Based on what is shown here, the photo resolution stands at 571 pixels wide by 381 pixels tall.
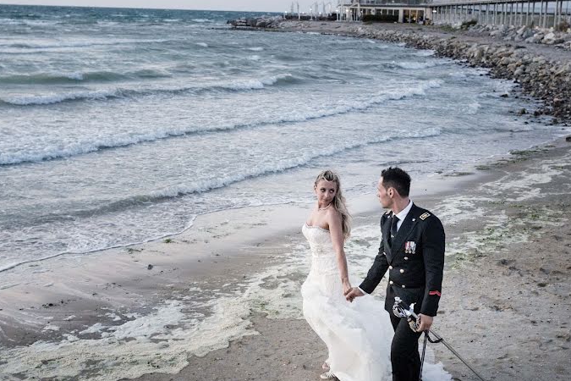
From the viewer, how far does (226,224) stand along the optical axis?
11.7 meters

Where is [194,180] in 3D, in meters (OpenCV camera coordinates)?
(-2.00, -0.21, 14.76)

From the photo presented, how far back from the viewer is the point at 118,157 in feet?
55.9

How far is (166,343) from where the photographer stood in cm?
699

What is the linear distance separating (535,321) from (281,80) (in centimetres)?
2958

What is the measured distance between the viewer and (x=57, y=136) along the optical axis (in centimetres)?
1930

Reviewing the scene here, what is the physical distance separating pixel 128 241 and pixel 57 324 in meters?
3.13

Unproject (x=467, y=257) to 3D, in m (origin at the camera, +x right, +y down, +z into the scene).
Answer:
(2.51, 0.93, 9.22)

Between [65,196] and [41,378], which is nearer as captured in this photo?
[41,378]

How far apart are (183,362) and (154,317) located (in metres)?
1.31

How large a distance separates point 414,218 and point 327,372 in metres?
1.88

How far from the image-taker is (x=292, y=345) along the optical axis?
22.2ft

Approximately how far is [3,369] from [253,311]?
2734 mm

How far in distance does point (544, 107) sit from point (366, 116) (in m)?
7.39

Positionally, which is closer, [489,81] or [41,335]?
[41,335]

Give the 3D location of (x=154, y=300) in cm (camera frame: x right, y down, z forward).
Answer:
(-162, 136, 820)

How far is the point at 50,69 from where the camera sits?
3421 centimetres

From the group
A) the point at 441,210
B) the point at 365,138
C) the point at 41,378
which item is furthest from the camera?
the point at 365,138

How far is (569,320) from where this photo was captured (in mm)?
6993

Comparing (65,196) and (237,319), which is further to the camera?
(65,196)

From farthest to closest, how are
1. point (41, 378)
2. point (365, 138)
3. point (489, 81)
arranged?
1. point (489, 81)
2. point (365, 138)
3. point (41, 378)

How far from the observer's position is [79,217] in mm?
11929

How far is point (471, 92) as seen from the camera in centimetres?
3259
